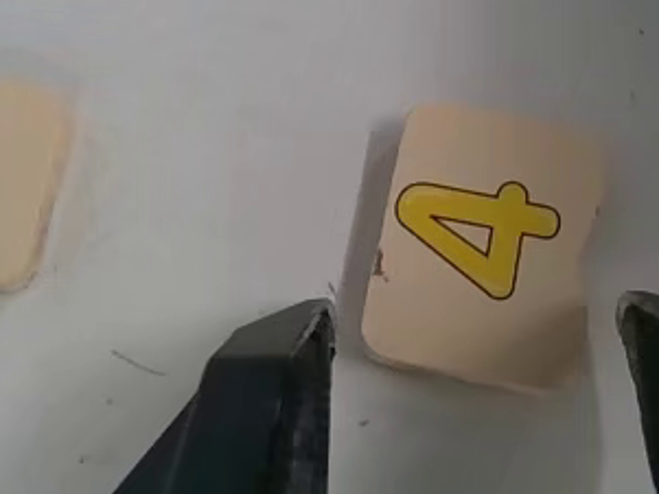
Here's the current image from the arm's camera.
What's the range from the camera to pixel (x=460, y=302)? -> 4.2 in
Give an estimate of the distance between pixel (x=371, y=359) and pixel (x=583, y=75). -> 2.0 in
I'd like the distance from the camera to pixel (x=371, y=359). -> 4.2 in
